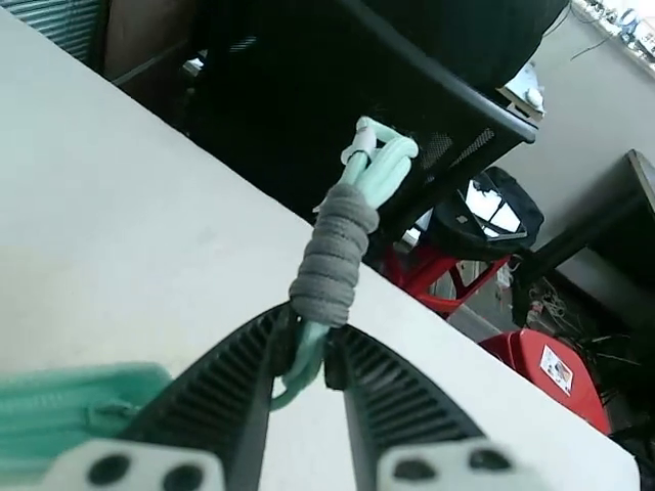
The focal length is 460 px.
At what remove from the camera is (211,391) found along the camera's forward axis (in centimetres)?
9.3

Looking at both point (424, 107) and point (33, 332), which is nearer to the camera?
point (33, 332)

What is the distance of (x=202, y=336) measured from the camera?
0.393 metres

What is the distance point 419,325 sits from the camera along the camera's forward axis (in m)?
0.563

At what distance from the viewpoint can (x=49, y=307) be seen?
33.6 centimetres

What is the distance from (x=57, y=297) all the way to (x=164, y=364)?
0.092 metres

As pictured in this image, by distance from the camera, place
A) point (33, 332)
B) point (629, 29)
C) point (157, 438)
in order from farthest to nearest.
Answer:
1. point (629, 29)
2. point (33, 332)
3. point (157, 438)

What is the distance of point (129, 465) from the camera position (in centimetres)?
7.2

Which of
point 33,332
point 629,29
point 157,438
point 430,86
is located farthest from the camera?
point 629,29

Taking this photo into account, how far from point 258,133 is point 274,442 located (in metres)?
0.483

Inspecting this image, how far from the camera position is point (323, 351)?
0.124 meters

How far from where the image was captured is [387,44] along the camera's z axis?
0.558m

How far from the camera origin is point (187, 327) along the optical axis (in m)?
0.389

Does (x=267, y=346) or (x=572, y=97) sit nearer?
(x=267, y=346)

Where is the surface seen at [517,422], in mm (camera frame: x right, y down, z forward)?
(218, 214, 559)

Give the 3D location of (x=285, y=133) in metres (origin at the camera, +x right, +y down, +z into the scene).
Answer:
(-0.080, -0.174, 0.714)

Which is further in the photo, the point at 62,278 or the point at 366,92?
the point at 366,92

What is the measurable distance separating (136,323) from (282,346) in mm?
290

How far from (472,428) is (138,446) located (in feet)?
0.196

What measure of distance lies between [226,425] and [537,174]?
7.555ft

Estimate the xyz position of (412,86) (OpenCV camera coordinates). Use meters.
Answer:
(0.100, -0.210, 0.608)

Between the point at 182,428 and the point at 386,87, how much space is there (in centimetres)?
59.2

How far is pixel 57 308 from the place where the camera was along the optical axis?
33.9 cm
